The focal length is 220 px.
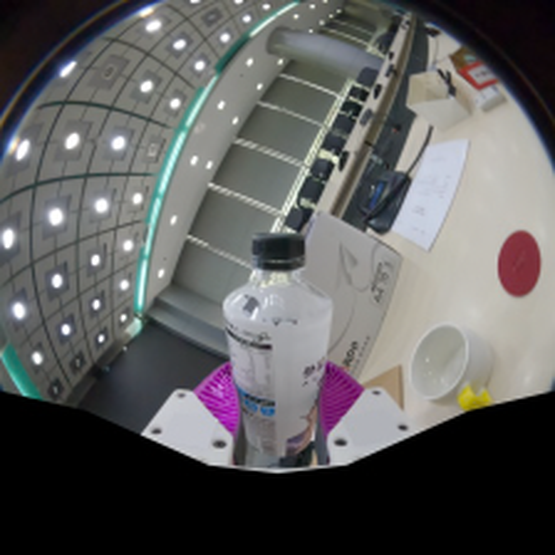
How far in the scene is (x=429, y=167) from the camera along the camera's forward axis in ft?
1.31

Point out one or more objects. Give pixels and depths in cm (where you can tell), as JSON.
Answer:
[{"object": "light-coloured desk", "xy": [432, 283], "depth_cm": 30.8}, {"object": "thin teal glowing strip", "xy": [162, 179], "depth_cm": 281.4}, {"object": "white label", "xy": [273, 335]}, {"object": "round red disc", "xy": [519, 258]}, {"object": "small pale yellow round cup", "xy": [444, 362], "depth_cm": 19.0}]

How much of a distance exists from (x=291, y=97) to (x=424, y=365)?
256.43 inches

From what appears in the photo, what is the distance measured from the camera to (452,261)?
0.27 metres

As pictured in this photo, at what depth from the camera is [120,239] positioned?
2.40 m

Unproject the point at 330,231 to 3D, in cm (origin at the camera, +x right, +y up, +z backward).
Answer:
(9.8, 8.4, -39.5)

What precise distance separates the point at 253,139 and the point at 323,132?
180.2 centimetres

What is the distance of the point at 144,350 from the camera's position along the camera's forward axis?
356.7 cm

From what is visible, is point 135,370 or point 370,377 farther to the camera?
point 135,370

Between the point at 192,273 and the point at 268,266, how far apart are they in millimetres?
5627

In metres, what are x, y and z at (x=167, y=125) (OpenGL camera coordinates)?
(-1.514, 2.052, -2.074)

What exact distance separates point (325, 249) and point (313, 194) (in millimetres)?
4575

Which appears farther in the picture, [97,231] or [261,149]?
[261,149]

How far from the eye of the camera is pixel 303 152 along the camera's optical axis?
473.6cm

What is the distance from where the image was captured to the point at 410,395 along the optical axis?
244mm

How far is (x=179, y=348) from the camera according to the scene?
4090 millimetres

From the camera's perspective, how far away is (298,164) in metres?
4.80

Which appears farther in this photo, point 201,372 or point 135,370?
point 201,372
